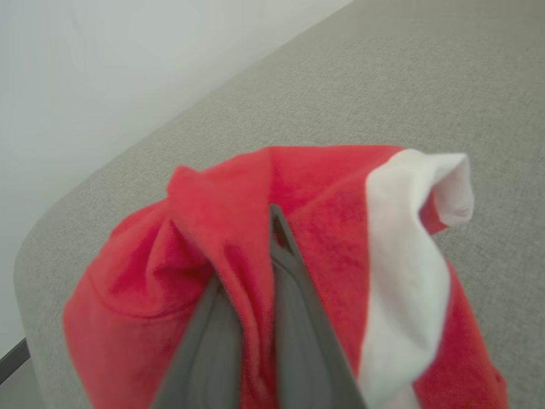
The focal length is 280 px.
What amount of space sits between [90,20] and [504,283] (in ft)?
1.962

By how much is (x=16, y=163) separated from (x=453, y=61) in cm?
63.5

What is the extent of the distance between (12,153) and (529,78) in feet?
2.225

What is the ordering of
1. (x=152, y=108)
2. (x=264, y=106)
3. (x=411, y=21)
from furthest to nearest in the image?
(x=152, y=108) → (x=411, y=21) → (x=264, y=106)

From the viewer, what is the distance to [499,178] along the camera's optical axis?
0.197m

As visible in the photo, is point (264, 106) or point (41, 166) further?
point (41, 166)

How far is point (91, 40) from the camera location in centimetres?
43.1

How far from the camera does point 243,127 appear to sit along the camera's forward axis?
28.4 cm

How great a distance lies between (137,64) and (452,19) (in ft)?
1.662

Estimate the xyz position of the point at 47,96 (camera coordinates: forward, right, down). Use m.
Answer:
(0.418, -0.370, -0.179)

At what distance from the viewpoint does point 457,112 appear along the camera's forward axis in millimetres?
244

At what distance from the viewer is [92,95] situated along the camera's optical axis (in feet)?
1.551

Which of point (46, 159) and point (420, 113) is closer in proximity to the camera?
point (420, 113)

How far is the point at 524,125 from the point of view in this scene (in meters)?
0.224

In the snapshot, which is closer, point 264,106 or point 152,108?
point 264,106

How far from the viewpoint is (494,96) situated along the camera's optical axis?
0.817 feet

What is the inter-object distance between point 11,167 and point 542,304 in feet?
2.125

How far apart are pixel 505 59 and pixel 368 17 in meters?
0.185

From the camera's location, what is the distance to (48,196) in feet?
1.611

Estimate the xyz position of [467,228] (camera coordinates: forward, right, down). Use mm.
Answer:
(179, 117, 14)

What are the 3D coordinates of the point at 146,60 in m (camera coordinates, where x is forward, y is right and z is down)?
(0.522, -0.245, -0.283)

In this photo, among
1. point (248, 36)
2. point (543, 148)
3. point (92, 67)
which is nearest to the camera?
point (543, 148)

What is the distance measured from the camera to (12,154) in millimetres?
415
